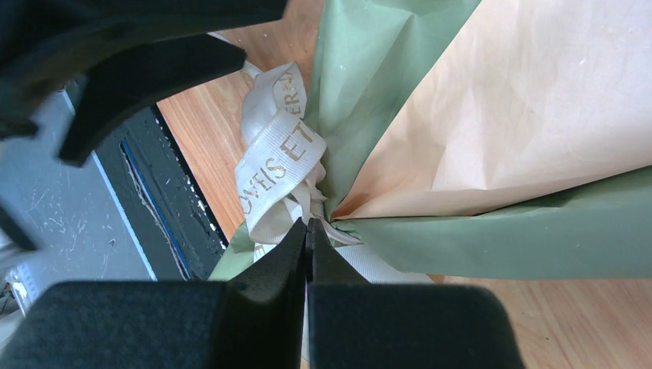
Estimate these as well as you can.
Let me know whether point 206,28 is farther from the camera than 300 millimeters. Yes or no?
no
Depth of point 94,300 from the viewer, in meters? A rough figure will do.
The range from the camera to point 94,300 is 0.03 meters.
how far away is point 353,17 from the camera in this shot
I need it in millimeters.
Seen from the camera, point 353,17 lies at a depth of 130 millimeters.
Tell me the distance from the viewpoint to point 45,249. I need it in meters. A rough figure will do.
The depth of point 45,249 is 0.51 meters.
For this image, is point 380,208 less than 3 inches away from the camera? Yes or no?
no
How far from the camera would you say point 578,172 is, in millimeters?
The distance from the camera to point 578,172 is 91 millimeters.
